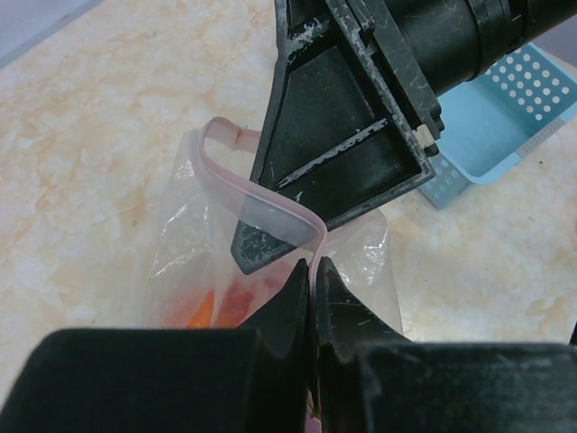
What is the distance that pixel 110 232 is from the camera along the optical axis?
1.334 ft

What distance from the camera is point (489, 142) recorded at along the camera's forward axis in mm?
474

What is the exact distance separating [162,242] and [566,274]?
0.438 m

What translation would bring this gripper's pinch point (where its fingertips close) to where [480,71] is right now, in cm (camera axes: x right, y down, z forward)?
(8.0, -8.8, 2.8)

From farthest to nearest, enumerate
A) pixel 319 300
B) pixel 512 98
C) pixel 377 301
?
pixel 512 98, pixel 377 301, pixel 319 300

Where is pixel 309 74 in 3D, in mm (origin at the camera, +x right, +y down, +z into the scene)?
(8, -51, 140)

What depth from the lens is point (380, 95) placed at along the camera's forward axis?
4.98 inches

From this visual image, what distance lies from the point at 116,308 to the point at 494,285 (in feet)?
1.255

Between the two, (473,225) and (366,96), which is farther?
(473,225)

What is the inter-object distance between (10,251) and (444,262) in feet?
1.440

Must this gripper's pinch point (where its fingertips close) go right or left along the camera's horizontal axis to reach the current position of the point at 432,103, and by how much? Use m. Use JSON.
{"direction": "right", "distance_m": 0.048}

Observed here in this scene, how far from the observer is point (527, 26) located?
0.536 feet

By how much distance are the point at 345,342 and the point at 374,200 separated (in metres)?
0.074

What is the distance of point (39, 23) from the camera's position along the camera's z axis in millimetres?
518

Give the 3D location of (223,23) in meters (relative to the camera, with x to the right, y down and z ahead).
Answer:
(-0.089, -0.265, 0.538)

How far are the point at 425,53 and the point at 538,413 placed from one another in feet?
0.526

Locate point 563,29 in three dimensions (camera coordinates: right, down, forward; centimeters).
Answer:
(43.4, -29.5, 57.8)

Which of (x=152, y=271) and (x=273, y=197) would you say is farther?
(x=152, y=271)

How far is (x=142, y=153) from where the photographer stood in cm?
44.6

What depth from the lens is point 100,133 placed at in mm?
455

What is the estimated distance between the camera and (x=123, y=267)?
0.392 metres

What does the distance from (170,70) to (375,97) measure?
43.1 cm

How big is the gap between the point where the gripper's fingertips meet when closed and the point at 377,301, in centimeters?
25.2

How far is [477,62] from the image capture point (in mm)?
170

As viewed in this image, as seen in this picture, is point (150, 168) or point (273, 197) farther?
point (150, 168)

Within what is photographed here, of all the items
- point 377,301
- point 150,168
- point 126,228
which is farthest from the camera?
point 150,168

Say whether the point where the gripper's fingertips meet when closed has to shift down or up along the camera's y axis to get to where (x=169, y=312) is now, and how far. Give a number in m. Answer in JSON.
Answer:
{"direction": "down", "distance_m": 0.071}
